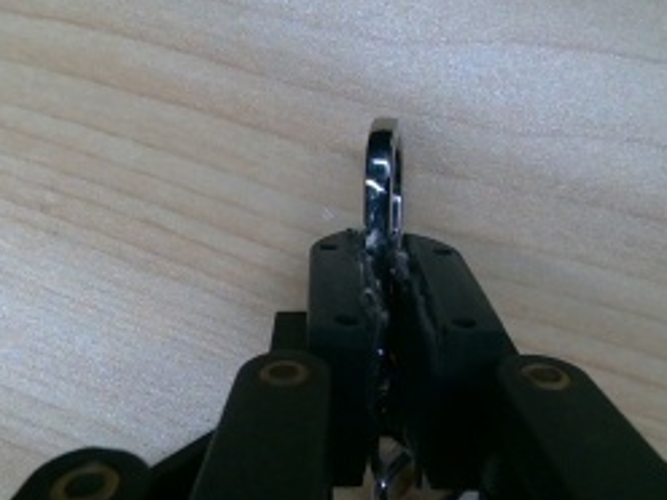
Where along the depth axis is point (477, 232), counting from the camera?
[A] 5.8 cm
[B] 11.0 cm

B

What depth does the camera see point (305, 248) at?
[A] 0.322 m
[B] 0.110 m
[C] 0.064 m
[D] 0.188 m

B

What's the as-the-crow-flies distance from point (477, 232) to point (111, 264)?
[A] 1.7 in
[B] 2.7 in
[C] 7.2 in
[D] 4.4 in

B

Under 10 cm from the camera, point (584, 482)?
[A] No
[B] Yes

B

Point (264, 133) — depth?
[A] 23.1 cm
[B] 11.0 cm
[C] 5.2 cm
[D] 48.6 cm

B

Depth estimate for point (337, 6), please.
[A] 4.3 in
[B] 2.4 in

A

